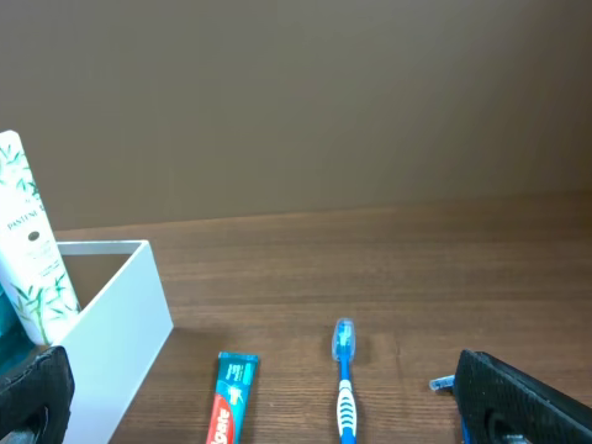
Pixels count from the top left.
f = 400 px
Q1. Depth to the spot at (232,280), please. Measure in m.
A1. 0.471 metres

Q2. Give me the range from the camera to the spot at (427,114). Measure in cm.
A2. 55.7 centimetres

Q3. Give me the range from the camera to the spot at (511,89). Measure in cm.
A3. 54.0 centimetres

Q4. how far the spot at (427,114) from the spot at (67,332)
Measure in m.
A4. 0.500 metres

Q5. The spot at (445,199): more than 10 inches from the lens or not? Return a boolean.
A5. True

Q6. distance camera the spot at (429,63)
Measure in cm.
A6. 52.7 centimetres

